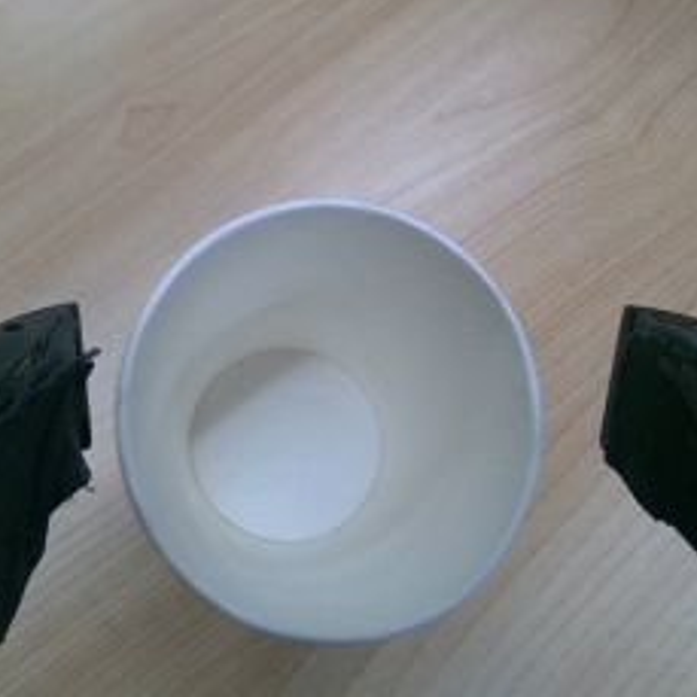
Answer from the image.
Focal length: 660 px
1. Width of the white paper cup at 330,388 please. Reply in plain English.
Probably around 6.9cm.
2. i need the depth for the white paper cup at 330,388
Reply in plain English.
Around 19.0cm.
